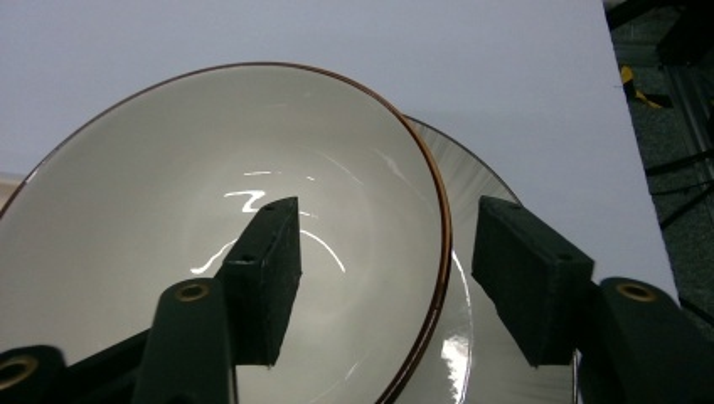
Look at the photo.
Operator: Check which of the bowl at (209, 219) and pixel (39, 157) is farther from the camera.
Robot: Pixel (39, 157), I'd say.
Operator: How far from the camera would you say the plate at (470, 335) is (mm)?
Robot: 133 mm or so.
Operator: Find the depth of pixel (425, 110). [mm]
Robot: 195 mm, roughly.
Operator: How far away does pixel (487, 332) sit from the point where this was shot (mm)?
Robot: 132 mm from the camera.
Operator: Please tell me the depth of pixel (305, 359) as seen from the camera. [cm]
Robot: Looks like 12.9 cm.
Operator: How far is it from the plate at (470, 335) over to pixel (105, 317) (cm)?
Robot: About 12.3 cm apart.
